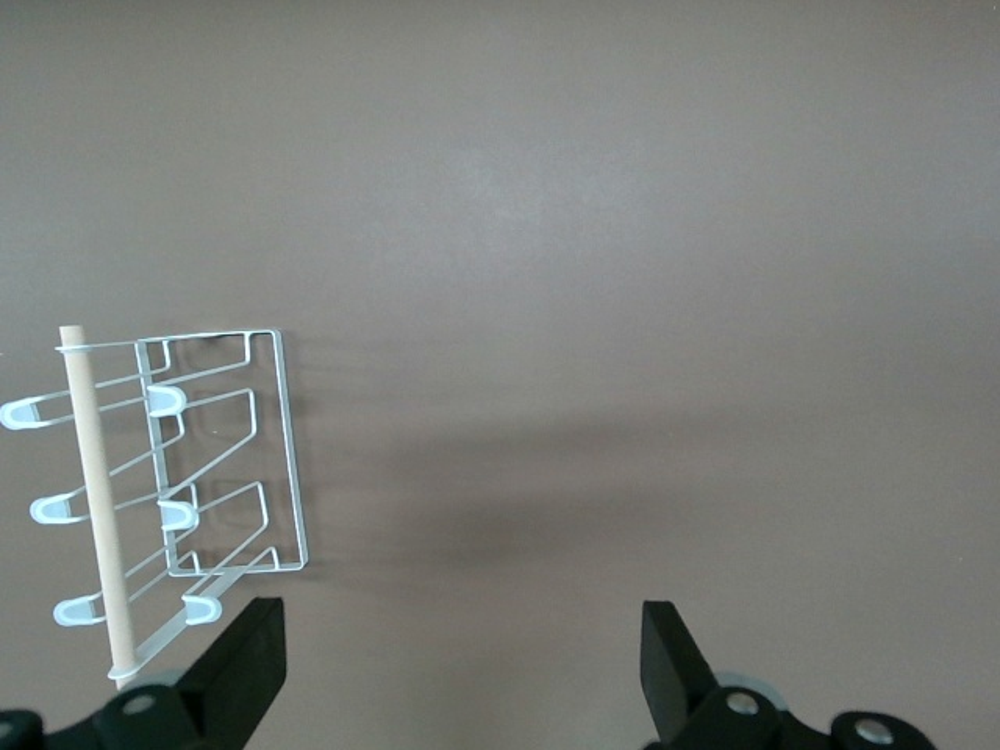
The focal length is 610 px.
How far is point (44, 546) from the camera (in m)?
0.59
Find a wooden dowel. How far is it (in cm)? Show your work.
Pixel: (89, 499)
Edge pixels: (72, 327), (125, 669)
Size in pixels = sqrt((125 - 72)^2 + (669 - 327)^2) = 346 px
Physical size ≈ 23.2 cm
Distance = focal length * physical size / size in pixels = 610 * 23.2 / 346 = 40.9 cm
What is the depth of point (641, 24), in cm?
49.9
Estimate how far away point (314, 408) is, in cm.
55.6
